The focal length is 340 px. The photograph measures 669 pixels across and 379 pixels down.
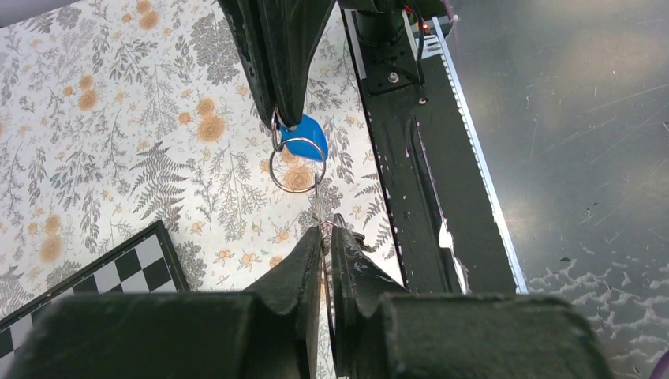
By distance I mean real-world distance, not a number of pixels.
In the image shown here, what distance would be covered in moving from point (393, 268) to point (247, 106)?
32.3cm

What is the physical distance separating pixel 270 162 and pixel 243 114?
0.330 ft

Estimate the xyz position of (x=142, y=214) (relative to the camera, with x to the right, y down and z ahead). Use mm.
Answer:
(-291, 32, 507)

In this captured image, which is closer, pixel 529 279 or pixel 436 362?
pixel 436 362

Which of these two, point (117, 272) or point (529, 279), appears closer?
point (529, 279)

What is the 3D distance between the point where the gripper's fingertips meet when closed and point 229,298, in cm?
11.6

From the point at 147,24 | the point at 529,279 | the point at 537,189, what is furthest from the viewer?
the point at 147,24

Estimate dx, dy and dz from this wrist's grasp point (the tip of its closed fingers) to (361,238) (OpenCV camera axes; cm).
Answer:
(3.4, 3.9, 28.0)

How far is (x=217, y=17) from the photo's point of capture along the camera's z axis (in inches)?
22.98

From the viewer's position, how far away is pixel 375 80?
47.9 centimetres

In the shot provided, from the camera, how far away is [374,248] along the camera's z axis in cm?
42.4

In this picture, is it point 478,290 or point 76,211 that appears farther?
point 76,211

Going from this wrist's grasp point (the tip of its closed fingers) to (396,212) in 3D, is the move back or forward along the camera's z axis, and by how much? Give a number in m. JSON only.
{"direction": "forward", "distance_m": 0.280}

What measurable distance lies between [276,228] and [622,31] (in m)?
0.516

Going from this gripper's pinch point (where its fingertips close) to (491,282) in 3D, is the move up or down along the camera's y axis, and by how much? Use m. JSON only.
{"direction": "down", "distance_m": 0.083}

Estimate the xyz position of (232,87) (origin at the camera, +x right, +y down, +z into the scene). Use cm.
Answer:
(-16.5, -16.8, 53.6)

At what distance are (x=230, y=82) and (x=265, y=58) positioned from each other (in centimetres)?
46.0

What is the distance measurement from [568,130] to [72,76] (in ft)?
2.655

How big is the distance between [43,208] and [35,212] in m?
0.016

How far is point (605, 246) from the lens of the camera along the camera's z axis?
14.58 inches

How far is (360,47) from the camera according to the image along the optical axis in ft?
1.630

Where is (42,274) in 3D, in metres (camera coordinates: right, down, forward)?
(-0.452, 0.125, 0.515)

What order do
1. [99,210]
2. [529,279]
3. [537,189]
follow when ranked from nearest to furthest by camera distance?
1. [529,279]
2. [537,189]
3. [99,210]

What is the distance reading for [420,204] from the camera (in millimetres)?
425

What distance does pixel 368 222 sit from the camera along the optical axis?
0.434 metres

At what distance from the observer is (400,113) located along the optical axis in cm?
46.2

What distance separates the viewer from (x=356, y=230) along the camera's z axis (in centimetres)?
43.4
